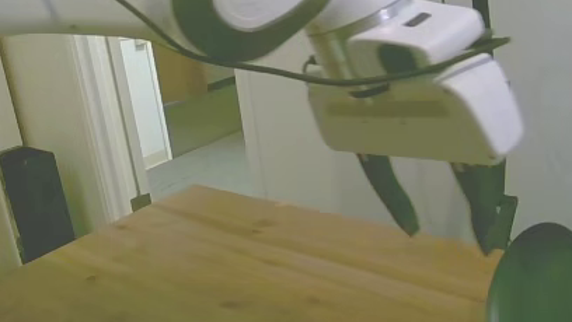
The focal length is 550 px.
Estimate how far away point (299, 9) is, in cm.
36.3
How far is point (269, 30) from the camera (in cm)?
36.0
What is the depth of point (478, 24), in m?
0.383
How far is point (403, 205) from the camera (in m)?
0.520
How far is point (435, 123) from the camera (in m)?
0.407
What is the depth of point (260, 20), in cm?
35.7
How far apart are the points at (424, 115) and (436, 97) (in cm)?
2.1
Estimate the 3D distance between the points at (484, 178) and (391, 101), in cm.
9.3
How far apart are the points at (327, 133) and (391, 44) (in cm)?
16.6
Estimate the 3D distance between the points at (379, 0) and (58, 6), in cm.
24.5
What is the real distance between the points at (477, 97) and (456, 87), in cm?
1.6
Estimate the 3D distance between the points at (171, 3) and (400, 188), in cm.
27.9
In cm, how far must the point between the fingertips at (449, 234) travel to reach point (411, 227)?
4.1
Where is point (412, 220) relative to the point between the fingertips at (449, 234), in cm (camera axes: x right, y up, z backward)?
-2.5, 0.7, -3.2
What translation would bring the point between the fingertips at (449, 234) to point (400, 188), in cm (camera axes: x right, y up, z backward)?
-3.9, 3.9, -2.3
